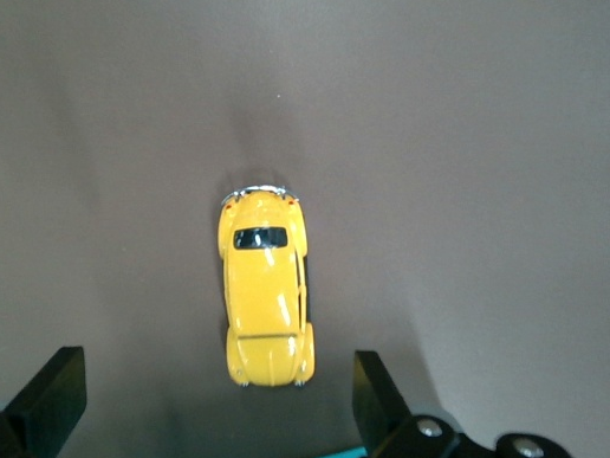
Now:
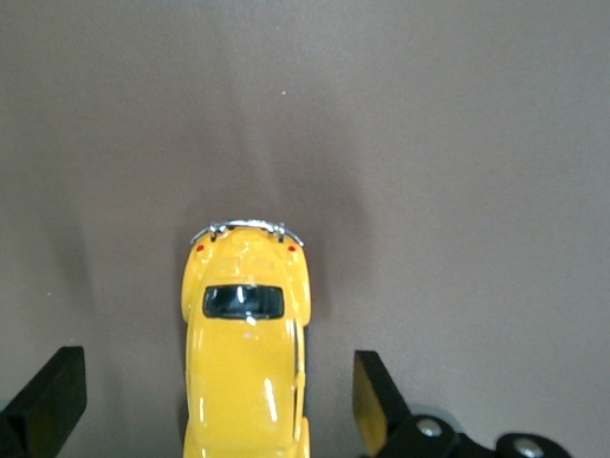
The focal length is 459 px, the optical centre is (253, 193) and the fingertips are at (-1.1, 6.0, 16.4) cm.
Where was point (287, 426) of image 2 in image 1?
[295, 319]
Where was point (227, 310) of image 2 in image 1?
[250, 244]
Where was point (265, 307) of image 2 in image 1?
[275, 240]
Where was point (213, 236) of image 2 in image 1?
[236, 198]
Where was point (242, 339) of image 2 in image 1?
[261, 262]
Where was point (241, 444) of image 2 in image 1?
[265, 336]
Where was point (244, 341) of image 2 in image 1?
[262, 264]
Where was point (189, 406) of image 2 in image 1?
[228, 315]
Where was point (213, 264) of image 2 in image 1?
[238, 216]
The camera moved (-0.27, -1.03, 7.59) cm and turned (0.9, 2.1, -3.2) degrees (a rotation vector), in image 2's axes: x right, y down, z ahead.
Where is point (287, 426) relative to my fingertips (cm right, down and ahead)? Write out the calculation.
In image 1: (295, 319)
Lens distortion: small
With the camera's turn undone = (295, 319) rotated by (-0.9, -2.1, 3.2) degrees = (271, 328)
Disparity in y = 328 - 426 = -98 px
Pixels from centre = 328 - 193 = 135 px
Depth = (focal length * move down - pixels from centre * move ahead) / disparity = (459 * (-1.03) - 135 * 7.59) / (-98) = (-472.77 - 1024.65) / (-98) = -1497.42 / (-98) = 15.3 cm
Right of the camera = (x - centre x) * depth / focal length = (287 - 253) * 15.3 / 459 = 1.1 cm
Down from the camera = (y - centre y) * depth / focal length = (426 - 193) * 15.3 / 459 = 7.8 cm
Offset = (right, down, depth) - fingertips = (1.1, 7.8, 15.3) - (-1.1, 6.0, 16.4) = (2.2, 1.8, -1.1) cm
Between the fingers? maybe
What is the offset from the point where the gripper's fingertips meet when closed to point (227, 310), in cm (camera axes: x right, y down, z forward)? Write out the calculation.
In image 1: (250, 244)
Lens distortion: small
With the camera's turn undone = (250, 244) rotated by (-0.9, -2.1, 3.2) degrees = (230, 251)
Disparity in y = 251 - 310 = -59 px
Pixels from centre = 251 - 193 = 58 px
Depth = (focal length * move down - pixels from centre * move ahead) / disparity = (459 * (-1.03) - 58 * 7.59) / (-59) = (-472.77 - 440.22) / (-59) = -912.99 / (-59) = 15.5 cm
Right of the camera = (x - centre x) * depth / focal length = (227 - 253) * 15.5 / 459 = -0.9 cm
Down from the camera = (y - centre y) * depth / focal length = (310 - 193) * 15.5 / 459 = 4.0 cm
Offset = (right, down, depth) - fingertips = (-0.9, 4.0, 15.5) - (-1.1, 6.0, 16.4) = (0.2, -2.0, -0.9) cm
Between the fingers? no
